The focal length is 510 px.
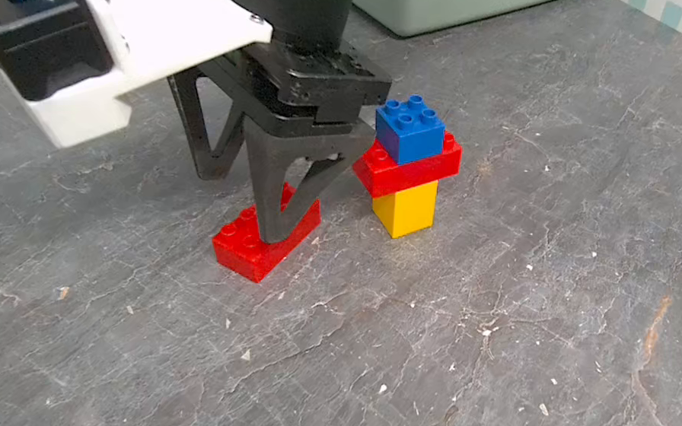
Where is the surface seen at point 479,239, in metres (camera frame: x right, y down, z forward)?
(0.097, 0.017, 0.344)

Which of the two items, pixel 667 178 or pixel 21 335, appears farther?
pixel 667 178

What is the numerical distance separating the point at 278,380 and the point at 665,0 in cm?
71.8

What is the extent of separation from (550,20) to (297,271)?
47.1cm

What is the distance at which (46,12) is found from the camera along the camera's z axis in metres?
0.197

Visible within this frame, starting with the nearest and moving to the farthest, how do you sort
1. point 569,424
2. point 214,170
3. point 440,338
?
1. point 569,424
2. point 440,338
3. point 214,170

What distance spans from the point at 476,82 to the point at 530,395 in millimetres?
321

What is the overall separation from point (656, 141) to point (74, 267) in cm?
46.1

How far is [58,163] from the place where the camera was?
41.1 centimetres

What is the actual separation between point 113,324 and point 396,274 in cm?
16.0

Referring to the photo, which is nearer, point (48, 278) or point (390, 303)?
point (390, 303)

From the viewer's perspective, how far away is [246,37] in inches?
9.28

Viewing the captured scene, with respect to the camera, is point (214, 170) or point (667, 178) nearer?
point (214, 170)

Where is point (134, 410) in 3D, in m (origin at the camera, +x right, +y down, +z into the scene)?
(-0.097, 0.092, 0.266)

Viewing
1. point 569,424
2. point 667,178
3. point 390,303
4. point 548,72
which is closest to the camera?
point 569,424

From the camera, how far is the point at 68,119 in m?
0.211

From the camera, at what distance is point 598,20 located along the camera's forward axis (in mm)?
616

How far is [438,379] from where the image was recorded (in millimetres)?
267

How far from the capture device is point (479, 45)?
55.4 cm

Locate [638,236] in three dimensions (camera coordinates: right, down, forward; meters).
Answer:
(0.219, 0.015, 0.342)

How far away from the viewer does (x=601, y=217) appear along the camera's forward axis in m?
0.357

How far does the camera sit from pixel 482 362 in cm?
27.3

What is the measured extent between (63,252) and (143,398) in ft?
0.388
